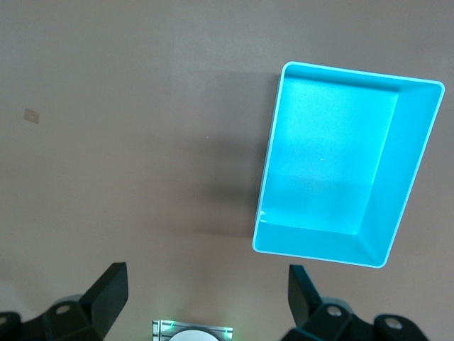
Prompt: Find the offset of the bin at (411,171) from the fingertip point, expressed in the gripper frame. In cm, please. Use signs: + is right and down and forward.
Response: 30.8, -2.8, 27.7

